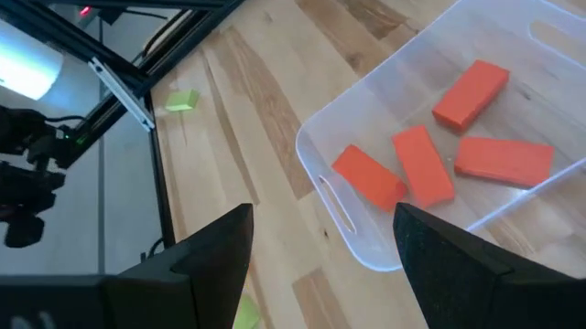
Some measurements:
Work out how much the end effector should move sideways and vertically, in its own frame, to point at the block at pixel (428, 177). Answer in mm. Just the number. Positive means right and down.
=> [94, 35]
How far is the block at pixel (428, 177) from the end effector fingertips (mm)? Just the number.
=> 158
